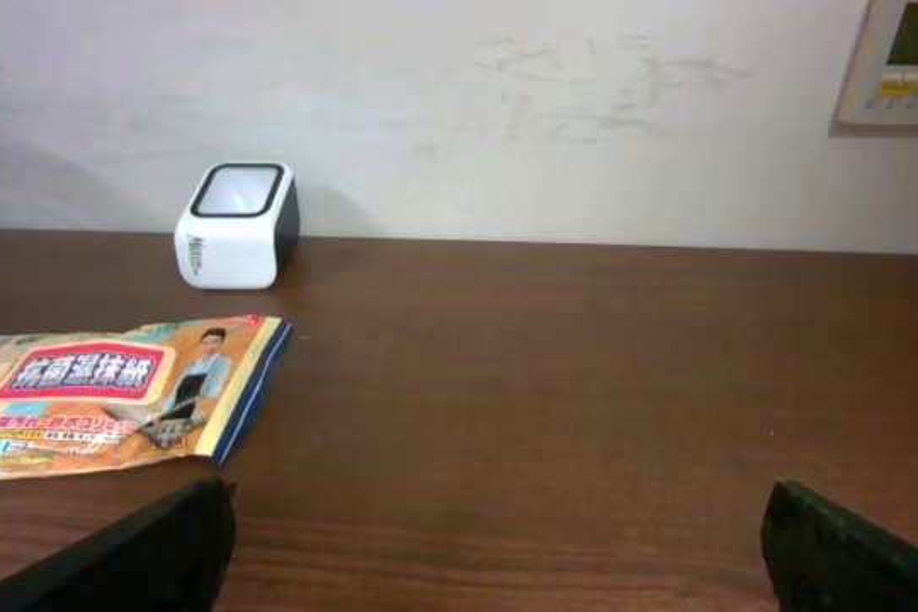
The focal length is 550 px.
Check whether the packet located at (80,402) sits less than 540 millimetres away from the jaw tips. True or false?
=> True
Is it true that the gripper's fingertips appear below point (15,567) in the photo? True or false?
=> False
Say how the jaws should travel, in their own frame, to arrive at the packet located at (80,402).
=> Left by 250 millimetres; down by 118 millimetres; forward by 199 millimetres
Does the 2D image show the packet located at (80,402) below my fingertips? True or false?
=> False
